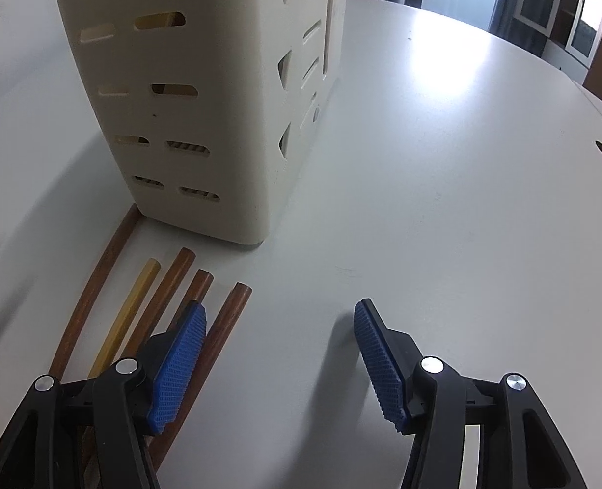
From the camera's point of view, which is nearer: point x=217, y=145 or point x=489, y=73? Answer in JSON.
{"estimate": "point x=217, y=145"}
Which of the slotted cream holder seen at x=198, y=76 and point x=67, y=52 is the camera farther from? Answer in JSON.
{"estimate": "point x=67, y=52"}
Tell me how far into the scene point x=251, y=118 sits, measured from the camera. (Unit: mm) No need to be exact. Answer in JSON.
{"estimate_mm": 83}
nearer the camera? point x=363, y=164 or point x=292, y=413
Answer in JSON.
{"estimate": "point x=292, y=413"}
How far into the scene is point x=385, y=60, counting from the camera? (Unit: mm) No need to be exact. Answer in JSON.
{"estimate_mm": 274}
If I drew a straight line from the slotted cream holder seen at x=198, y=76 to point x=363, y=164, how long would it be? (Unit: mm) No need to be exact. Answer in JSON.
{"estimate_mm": 121}
